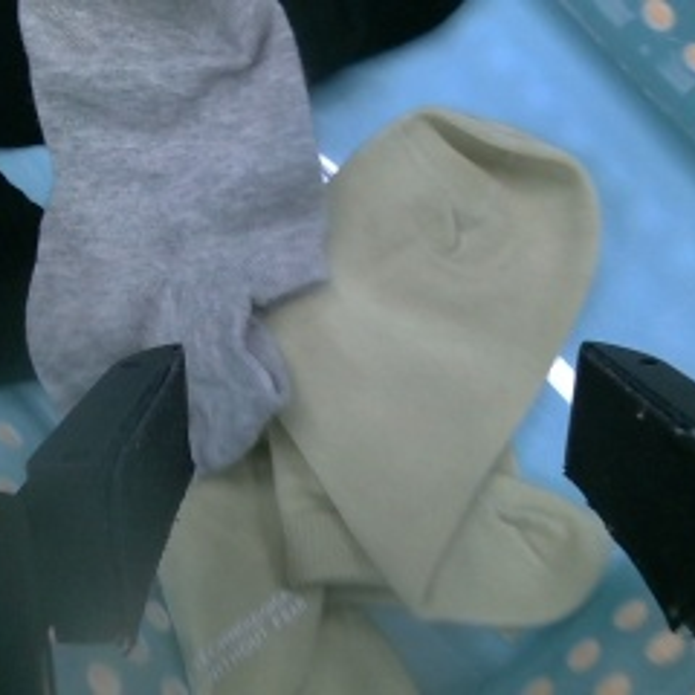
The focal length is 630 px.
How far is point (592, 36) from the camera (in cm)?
17.5
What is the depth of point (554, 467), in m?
0.172
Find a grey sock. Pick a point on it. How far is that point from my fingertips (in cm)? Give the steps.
Where the fingertips would meet: pixel (373, 383), depth ≈ 11.2 cm
Grey sock: pixel (180, 238), depth ≈ 16.4 cm
Forward = object depth - fingertip depth = 16.4 - 11.2 = 5.2 cm
Right of the fingertips ≈ -4.6 cm
Down from the fingertips ≈ -3.5 cm
Straight-line distance = sqrt(forward^2 + right^2 + down^2) = sqrt(5.2^2 + (-4.6)^2 + (-3.5)^2) = 7.8 cm
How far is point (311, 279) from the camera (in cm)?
16.4
